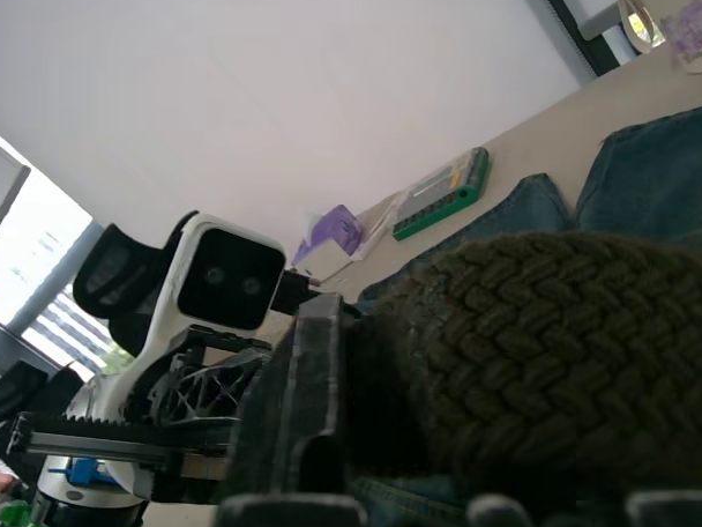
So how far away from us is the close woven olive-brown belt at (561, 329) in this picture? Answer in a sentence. The camera is 7 cm from the close woven olive-brown belt at (561, 329).
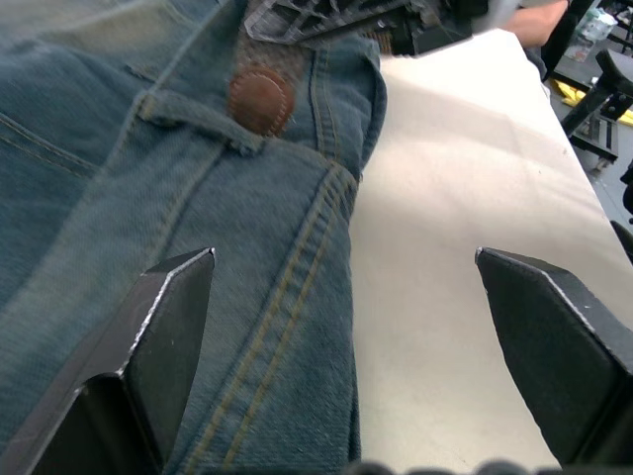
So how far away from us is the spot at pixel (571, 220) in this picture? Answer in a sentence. The camera is 25 cm from the spot at pixel (571, 220).
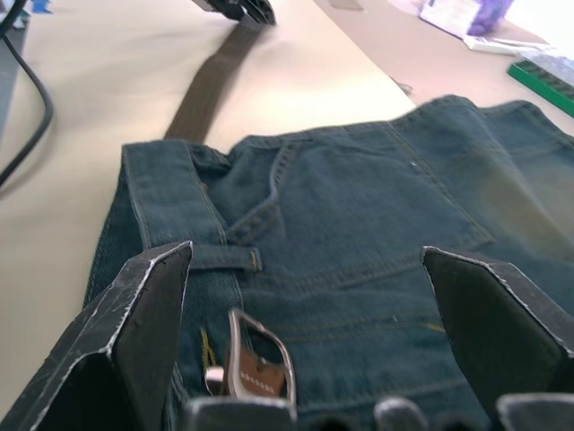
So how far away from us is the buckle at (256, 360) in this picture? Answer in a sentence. The camera is 14 cm from the buckle at (256, 360).
